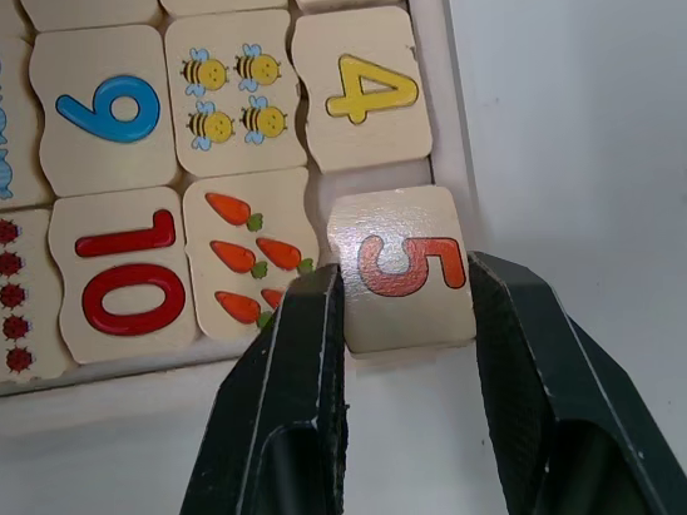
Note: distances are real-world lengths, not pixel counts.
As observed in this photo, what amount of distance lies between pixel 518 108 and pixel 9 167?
0.383 ft

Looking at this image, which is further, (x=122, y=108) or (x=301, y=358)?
(x=122, y=108)

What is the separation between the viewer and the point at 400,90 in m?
0.111

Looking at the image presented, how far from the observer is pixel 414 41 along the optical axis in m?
0.112

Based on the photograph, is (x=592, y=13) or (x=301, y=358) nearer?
(x=301, y=358)

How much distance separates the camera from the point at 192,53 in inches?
4.25

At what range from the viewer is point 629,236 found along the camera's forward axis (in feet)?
0.390

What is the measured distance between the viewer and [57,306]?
10.9 cm

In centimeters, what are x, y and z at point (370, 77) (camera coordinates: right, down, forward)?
(0.6, -4.1, 11.1)

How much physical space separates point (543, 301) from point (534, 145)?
2.16 inches

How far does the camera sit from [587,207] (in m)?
0.118

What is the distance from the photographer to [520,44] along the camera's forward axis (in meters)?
0.116

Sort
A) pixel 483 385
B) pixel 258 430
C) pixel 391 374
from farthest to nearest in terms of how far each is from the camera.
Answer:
1. pixel 391 374
2. pixel 483 385
3. pixel 258 430

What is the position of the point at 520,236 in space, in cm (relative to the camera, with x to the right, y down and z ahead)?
(4.3, -0.5, 11.7)

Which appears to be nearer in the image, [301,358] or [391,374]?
[301,358]

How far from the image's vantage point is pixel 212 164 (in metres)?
0.109

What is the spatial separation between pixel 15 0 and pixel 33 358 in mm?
79

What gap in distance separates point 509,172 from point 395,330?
2.00 inches

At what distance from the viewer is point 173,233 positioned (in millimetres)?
109

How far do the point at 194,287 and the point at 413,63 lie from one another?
0.071m

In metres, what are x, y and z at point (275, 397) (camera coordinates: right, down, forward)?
(-0.009, 0.018, 0.065)

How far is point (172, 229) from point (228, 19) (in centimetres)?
4.9

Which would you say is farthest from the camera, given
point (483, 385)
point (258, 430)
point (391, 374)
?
point (391, 374)
